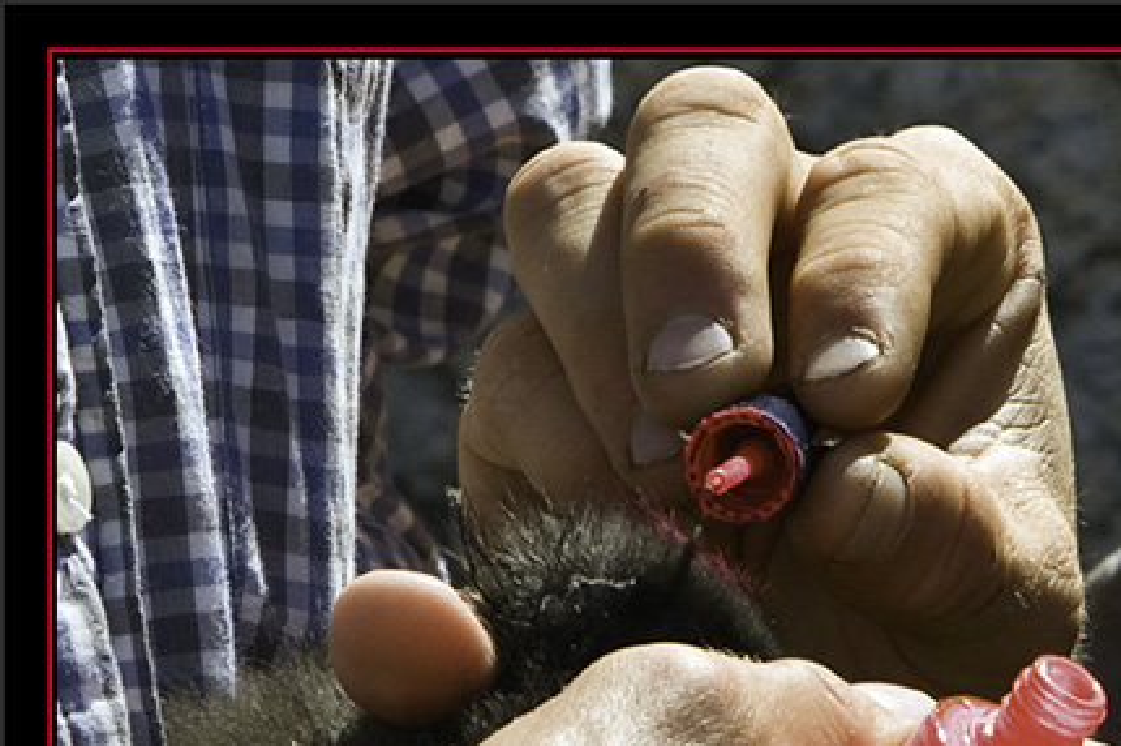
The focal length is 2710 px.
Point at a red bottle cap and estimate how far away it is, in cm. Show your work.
Position in the image: (749, 460)
Endpoints: (699, 504), (801, 413)
Size in pixels = √((801 − 699)² + (504 − 413)²) = 137 px
True size ≈ 1.9 cm
Depth = focal length × true size / size in pixels = 2710 × 1.9 / 137 = 37.6 cm
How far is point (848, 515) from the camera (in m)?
0.389
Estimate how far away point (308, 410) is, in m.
0.449
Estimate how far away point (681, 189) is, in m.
0.407
